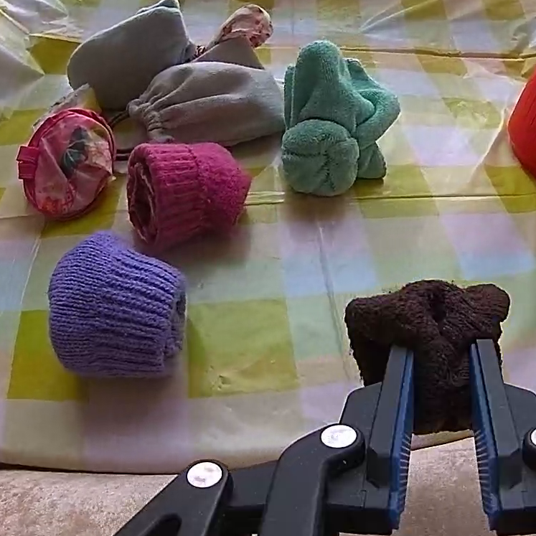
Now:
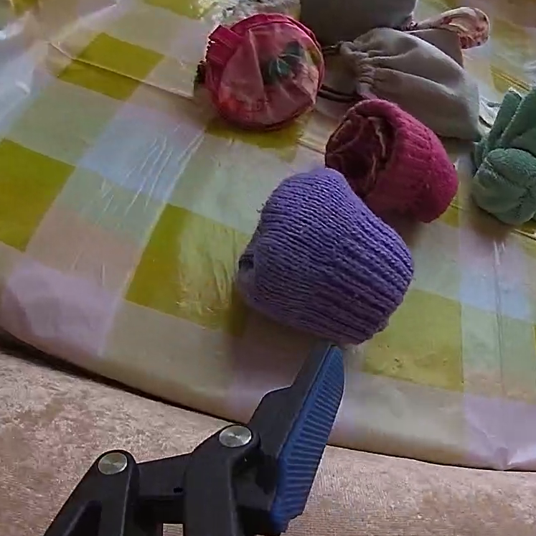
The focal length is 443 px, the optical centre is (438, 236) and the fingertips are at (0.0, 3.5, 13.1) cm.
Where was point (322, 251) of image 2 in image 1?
[86, 307]
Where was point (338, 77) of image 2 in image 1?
[138, 134]
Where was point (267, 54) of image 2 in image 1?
[60, 151]
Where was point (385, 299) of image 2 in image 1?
[149, 329]
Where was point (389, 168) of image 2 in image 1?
[158, 204]
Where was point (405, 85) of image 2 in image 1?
[190, 113]
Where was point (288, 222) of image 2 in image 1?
[57, 294]
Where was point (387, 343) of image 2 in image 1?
[208, 364]
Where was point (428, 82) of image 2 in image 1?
[213, 98]
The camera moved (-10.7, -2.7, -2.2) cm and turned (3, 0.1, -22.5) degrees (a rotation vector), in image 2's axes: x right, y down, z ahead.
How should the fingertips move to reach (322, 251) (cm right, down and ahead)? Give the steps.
Match in image 1: (86, 307)
Lens distortion: too large to triangulate
Depth by eye: about 16.3 cm
Right of the camera = (x - centre x) * depth / focal length = (322 - 438) * 16.3 / 443 = -4.3 cm
Down from the camera = (y - centre y) * depth / focal length = (251 - 236) * 16.3 / 443 = 0.6 cm
From the fingertips = (right, down, depth) - fingertips = (-4.3, 0.6, 16.3) - (0.0, 3.5, 13.1) = (-4.3, -2.9, 3.2) cm
Is that point where the fingertips would close? no
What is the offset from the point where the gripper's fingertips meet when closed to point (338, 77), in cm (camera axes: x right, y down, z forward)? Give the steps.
Match in image 1: (138, 134)
Lens distortion: too large to triangulate
Depth by eye: about 28.0 cm
Right of the camera: about -6.7 cm
Down from the camera: about -10.8 cm
From the fingertips = (right, down, depth) - fingertips = (-6.7, -10.8, 28.0) - (0.0, 3.5, 13.1) = (-6.7, -14.3, 14.9) cm
Is that point where the fingertips would close? no
